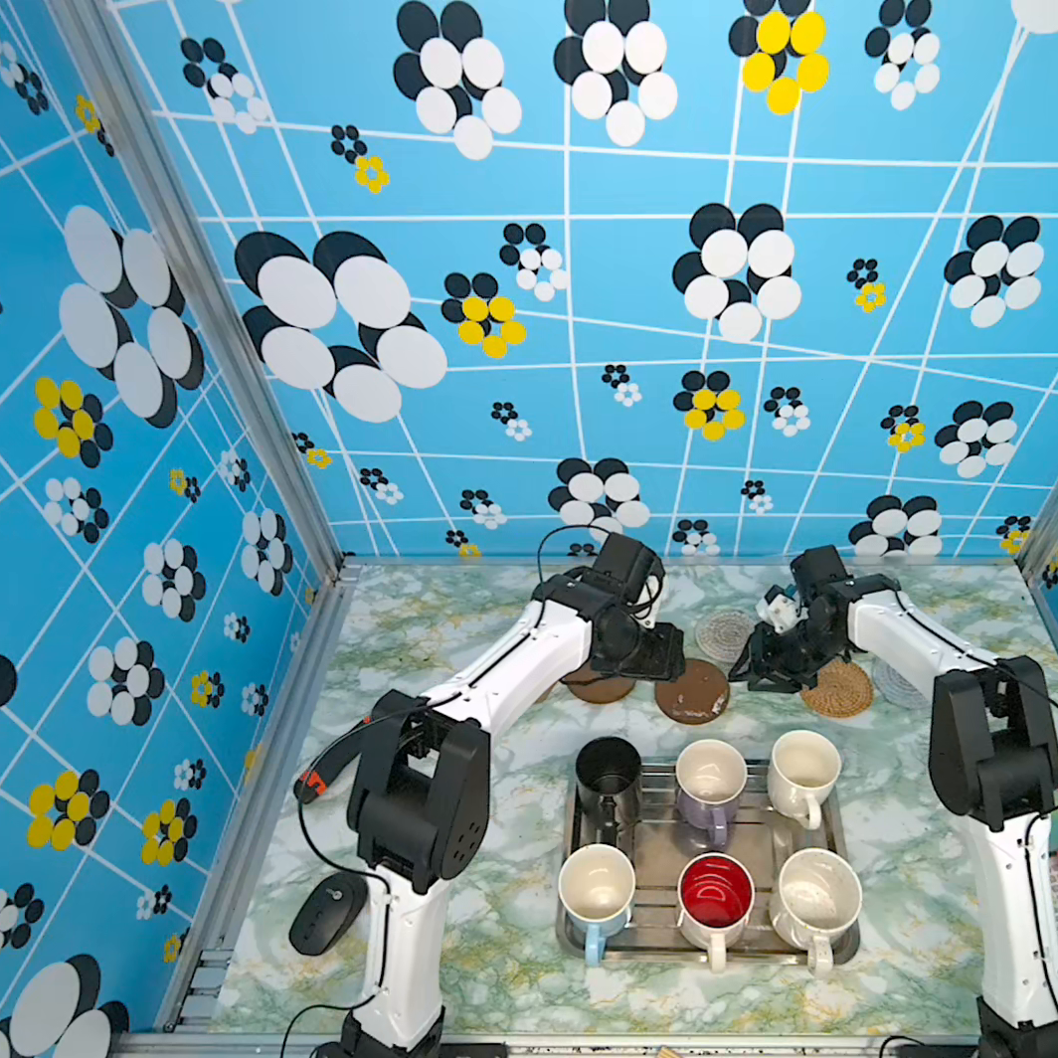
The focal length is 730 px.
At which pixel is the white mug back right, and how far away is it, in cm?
(807, 755), 90.7 cm
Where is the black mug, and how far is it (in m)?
(608, 772), 0.948 m
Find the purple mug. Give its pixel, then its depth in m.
(711, 779), 0.962 m
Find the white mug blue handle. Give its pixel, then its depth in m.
(596, 887), 0.875 m
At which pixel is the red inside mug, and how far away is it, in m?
(716, 888), 0.864 m
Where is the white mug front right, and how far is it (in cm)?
(818, 897), 86.6 cm
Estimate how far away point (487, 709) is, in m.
0.562
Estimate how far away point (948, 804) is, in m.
0.655
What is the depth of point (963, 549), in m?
1.253
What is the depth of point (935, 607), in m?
1.176
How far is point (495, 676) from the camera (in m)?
0.594
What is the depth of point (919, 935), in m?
0.849
